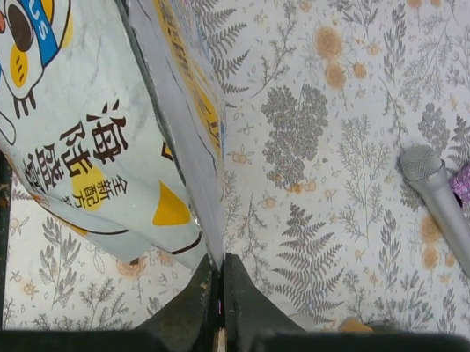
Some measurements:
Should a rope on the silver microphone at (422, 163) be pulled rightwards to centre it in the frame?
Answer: No
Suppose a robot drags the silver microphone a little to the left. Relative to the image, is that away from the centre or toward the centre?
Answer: Toward the centre
